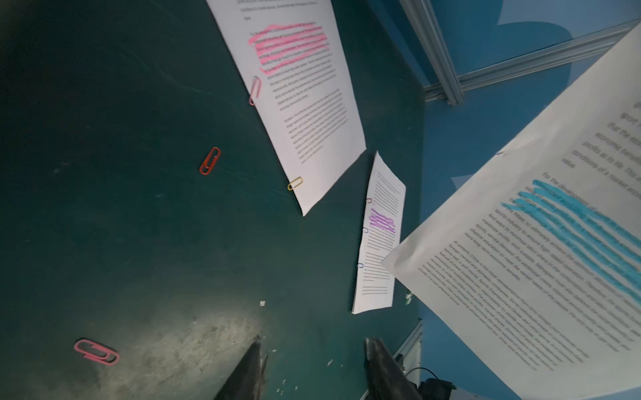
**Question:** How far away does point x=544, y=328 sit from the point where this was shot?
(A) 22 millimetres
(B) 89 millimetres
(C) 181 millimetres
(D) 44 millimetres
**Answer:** C

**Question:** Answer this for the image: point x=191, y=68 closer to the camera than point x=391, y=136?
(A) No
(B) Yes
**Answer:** B

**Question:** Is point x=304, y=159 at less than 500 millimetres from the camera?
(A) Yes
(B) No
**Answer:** A

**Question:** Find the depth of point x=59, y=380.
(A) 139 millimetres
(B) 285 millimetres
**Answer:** A

